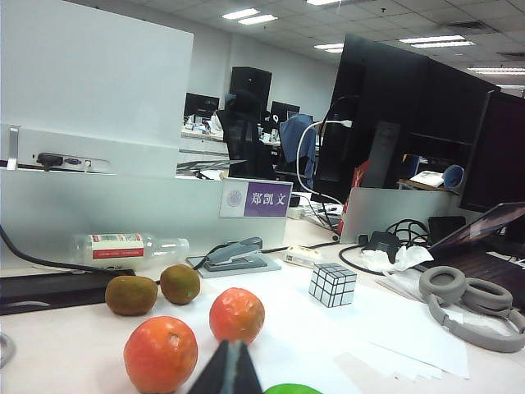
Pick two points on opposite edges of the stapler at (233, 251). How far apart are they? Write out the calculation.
Physical span: about 5.2 cm
Endpoints: (232, 242), (235, 268)
Span in pixels = sqrt((235 - 232)^2 + (268 - 242)^2) = 26 px
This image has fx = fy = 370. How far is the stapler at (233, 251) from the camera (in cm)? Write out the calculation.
Depth = focal length * physical span / span in pixels = 370 * 5.2 / 26 = 74.0 cm
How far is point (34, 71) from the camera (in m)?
0.70
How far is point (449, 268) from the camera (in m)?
0.78
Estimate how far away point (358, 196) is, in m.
1.04
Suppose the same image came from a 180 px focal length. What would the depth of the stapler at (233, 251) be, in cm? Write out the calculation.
Depth = focal length * physical span / span in pixels = 180 * 5.2 / 26 = 36.0 cm
